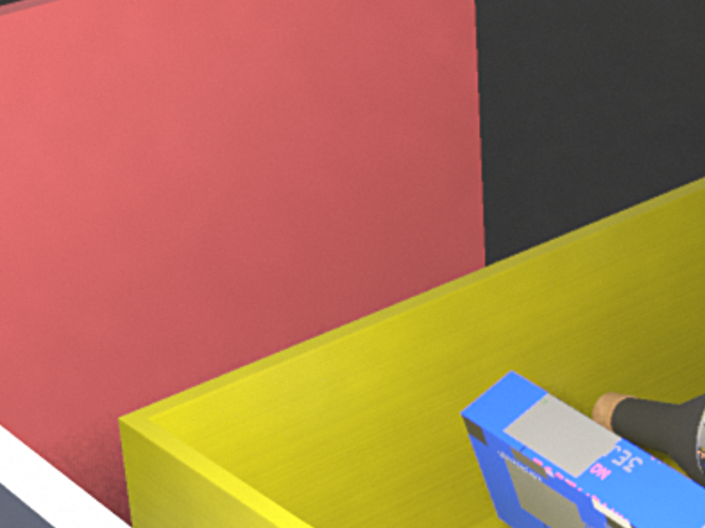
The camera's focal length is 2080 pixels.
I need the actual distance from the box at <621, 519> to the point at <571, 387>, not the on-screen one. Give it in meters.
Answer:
Roughly 0.3 meters.
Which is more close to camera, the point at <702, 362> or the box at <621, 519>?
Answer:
The box at <621, 519> is nearer the lens.
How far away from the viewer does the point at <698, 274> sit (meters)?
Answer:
I'd say 1.4 meters.
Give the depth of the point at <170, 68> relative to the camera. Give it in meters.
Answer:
The depth is 1.6 meters.
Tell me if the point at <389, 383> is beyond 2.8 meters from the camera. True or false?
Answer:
False
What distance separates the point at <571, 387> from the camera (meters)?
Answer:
Somewhere near 1.3 meters.
